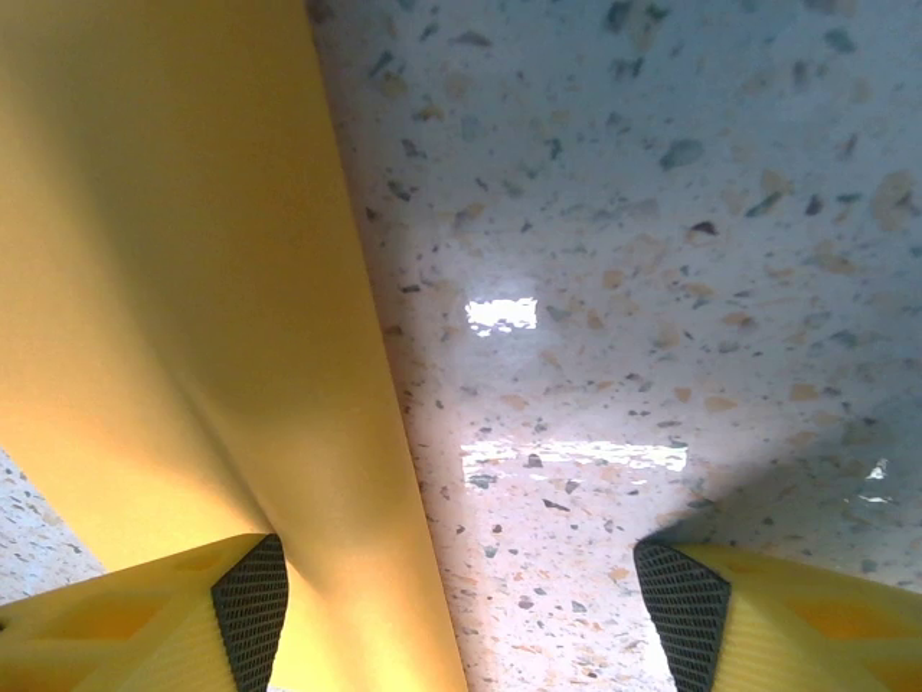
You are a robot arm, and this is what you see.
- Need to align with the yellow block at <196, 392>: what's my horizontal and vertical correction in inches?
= left by 1.5, then up by 1.2
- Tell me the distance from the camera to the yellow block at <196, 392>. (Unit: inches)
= 3.2
